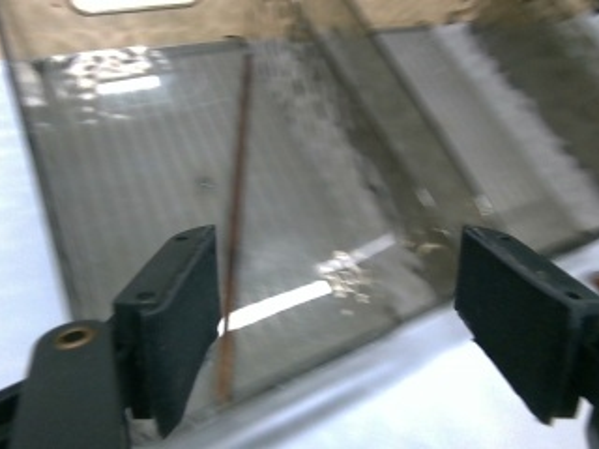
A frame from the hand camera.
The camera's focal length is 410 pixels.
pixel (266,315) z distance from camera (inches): 8.7
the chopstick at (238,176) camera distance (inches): 10.3
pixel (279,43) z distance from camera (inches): 10.7
